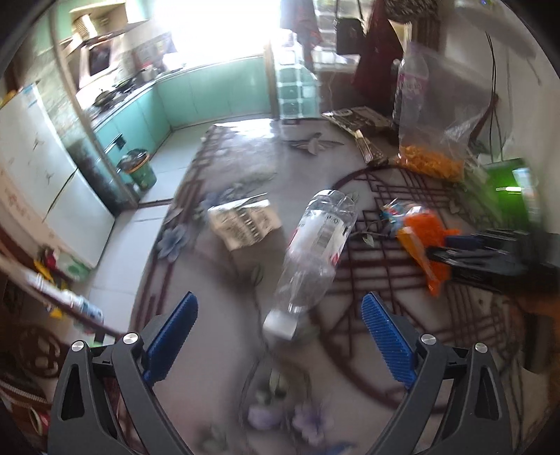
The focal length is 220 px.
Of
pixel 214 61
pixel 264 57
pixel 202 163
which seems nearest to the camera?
pixel 202 163

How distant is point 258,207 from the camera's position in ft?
0.87

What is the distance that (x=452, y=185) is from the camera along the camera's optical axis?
32.9 cm

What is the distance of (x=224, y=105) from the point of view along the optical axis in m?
2.10

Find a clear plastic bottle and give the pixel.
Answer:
(315, 252)

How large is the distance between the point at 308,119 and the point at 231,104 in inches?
83.37

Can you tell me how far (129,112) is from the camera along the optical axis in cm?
145.1

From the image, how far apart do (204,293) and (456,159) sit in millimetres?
510

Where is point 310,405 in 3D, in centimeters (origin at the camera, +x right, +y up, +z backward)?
(3.1, -17.4, -16.9)

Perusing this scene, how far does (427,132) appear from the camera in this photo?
316 mm

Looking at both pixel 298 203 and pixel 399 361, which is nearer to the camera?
pixel 399 361

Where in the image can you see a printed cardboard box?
(244, 224)

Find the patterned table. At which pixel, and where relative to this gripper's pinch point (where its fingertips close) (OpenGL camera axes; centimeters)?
(217,336), offset (-7.2, -8.1, -9.1)

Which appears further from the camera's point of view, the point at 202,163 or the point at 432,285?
the point at 202,163

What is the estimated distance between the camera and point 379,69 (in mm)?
633

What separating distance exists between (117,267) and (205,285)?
4.601 ft

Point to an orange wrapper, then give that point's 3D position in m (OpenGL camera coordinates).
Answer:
(424, 241), at (0.171, -0.007, -0.215)

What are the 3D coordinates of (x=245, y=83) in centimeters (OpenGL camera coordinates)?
(-38.0, 165.9, -189.4)

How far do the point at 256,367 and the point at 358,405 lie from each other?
0.12 m

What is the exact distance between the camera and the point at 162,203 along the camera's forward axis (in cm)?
148.2

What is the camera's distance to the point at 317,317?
226 mm
